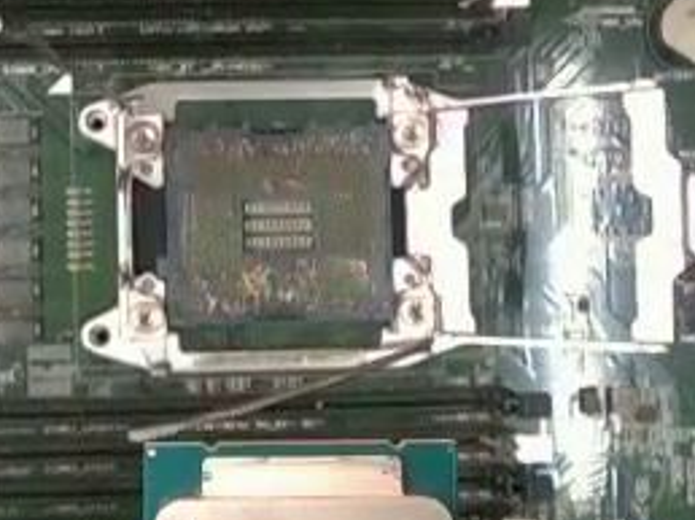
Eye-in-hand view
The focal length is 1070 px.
[INFO] object width the square metal-framed socket at (286, 241): 86 mm
